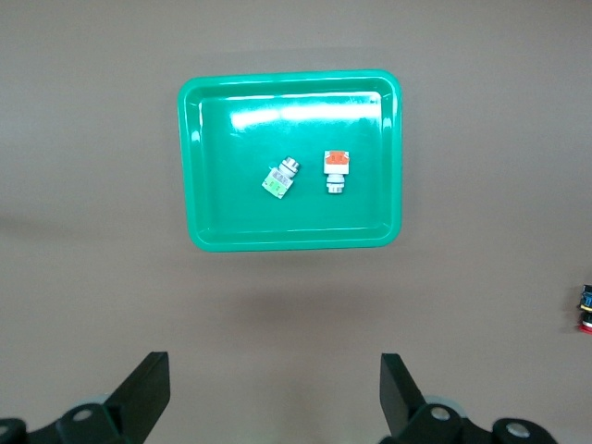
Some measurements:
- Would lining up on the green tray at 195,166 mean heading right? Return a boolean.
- false
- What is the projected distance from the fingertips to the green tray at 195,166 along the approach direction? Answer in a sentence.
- Depth-wise, along the approach, the green tray at 195,166 lies in front of the fingers by 40.0 cm.
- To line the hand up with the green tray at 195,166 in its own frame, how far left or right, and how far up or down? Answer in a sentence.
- In the tool frame, pointing the fingers straight at the green tray at 195,166 calls for a shift of 15.0 cm to the left and 12.0 cm up.
